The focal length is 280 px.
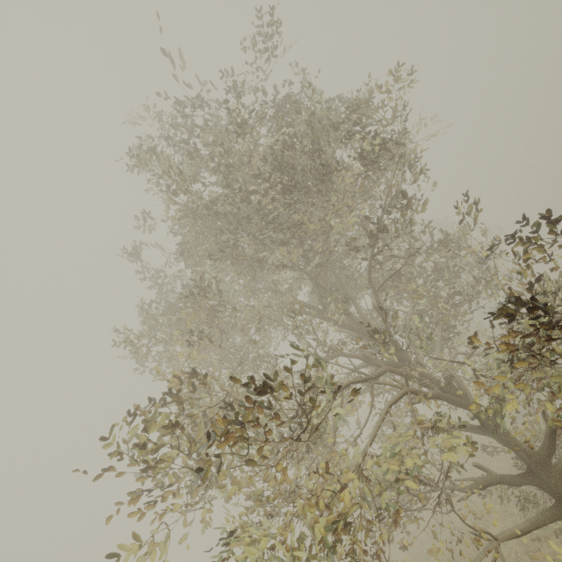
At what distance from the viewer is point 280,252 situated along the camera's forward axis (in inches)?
249

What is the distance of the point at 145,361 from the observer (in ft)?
30.7

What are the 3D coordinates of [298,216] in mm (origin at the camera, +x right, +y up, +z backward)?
(346, 1305, -5684)

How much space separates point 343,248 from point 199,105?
540 cm

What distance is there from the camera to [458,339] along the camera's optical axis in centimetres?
1052

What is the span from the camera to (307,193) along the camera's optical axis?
584 cm

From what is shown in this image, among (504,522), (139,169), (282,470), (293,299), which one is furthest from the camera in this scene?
(504,522)

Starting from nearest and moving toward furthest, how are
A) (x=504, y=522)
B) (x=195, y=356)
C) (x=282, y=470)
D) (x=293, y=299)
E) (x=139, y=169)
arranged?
(x=282, y=470), (x=195, y=356), (x=139, y=169), (x=293, y=299), (x=504, y=522)

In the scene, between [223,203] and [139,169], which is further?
[223,203]

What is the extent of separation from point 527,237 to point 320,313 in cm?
521

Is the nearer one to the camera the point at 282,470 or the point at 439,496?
the point at 282,470

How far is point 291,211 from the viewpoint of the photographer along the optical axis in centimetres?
572

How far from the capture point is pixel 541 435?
25.3 ft

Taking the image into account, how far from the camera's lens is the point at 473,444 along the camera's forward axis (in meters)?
4.70

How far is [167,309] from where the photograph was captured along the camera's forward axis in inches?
356

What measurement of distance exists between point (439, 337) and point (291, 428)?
21.8 feet

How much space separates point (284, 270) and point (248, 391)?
4094mm

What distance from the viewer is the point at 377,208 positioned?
850 cm

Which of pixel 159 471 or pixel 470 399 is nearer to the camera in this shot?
pixel 159 471

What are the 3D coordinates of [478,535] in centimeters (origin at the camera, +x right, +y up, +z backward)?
(354, -457, -505)

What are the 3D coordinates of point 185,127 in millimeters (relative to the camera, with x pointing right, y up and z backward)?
(-2042, 3285, -6023)

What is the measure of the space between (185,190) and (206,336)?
9.41 feet
